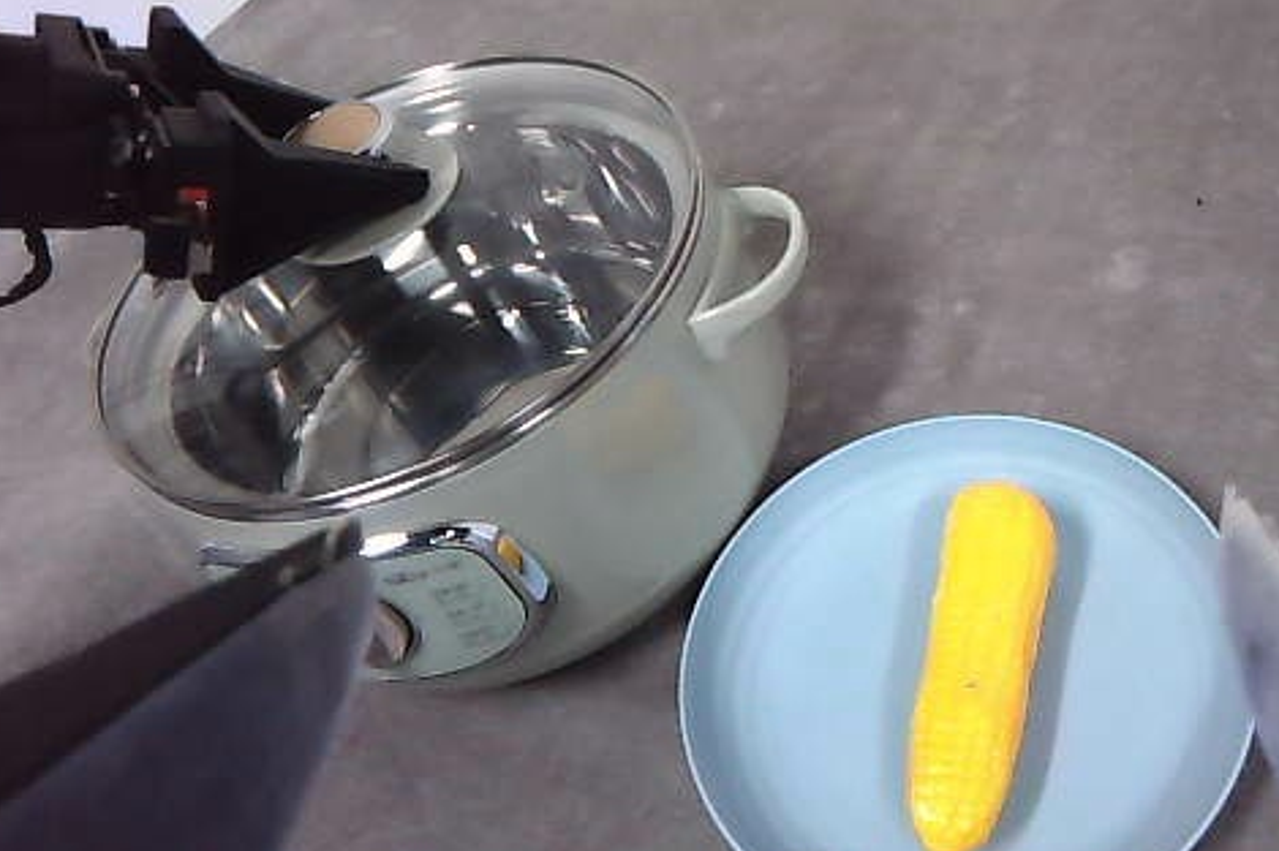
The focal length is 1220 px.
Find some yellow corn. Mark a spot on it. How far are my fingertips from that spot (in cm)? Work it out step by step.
Where the fingertips would meet: pixel (804, 553), depth ~ 13.4 cm
Yellow corn: pixel (997, 550), depth ~ 42.8 cm
Forward = object depth - fingertip depth = 42.8 - 13.4 = 29.4 cm
Right of the fingertips ~ 6.7 cm
Down from the fingertips ~ 5.6 cm
Distance = sqrt(forward**2 + right**2 + down**2) = sqrt(29.4**2 + 6.7**2 + 5.6**2) = 30.7 cm
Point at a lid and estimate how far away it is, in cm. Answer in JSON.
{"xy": [398, 349], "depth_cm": 55.8}
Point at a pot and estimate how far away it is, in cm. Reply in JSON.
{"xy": [412, 409], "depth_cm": 55.8}
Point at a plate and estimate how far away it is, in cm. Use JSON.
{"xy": [812, 618], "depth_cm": 46.5}
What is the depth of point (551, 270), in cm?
57.1
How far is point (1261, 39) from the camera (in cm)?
64.9
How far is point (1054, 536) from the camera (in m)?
0.442
